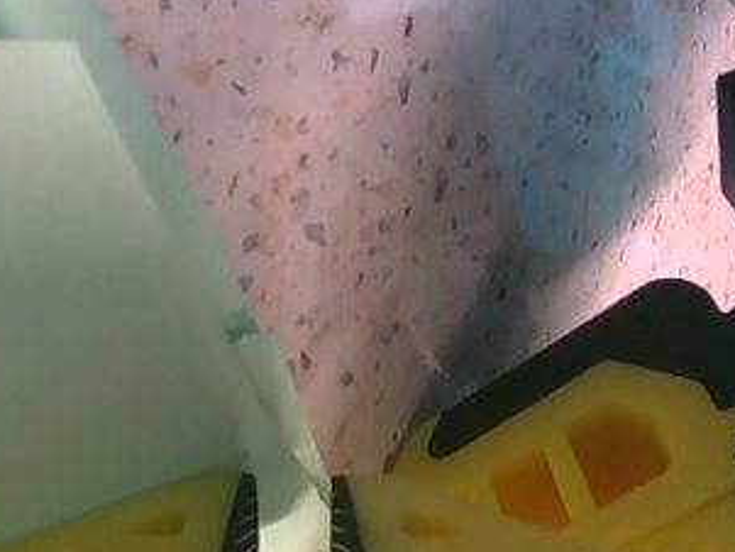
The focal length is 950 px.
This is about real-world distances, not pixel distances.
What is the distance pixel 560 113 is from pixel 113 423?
84mm

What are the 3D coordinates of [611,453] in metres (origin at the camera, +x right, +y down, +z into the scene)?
(0.028, 0.020, 0.115)

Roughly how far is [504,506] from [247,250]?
48 mm

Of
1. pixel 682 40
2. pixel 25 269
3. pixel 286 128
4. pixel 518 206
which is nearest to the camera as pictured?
pixel 25 269

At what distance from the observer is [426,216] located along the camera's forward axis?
117 mm

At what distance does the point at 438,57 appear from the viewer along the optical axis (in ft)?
0.36

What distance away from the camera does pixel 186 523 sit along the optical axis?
78 millimetres

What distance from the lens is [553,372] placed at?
0.395 ft

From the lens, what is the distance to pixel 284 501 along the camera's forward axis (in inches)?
4.19

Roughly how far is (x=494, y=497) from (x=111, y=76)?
2.77 inches

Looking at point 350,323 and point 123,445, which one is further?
point 350,323

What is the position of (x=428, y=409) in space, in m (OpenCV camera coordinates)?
(0.008, 0.017, 0.132)

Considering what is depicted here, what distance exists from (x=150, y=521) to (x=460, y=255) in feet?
0.20

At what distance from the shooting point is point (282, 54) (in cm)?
8.8

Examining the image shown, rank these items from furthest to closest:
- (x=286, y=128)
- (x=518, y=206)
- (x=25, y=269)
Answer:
1. (x=518, y=206)
2. (x=286, y=128)
3. (x=25, y=269)

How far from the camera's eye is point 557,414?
117 mm

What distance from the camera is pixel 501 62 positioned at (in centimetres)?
12.1

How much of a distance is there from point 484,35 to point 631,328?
0.04m

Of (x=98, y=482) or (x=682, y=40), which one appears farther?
(x=682, y=40)

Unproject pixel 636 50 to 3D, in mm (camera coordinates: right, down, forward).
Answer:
(43, -37, 155)

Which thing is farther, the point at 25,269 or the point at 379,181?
the point at 379,181

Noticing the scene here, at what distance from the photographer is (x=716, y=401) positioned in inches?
4.30

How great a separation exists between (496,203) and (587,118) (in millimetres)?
26
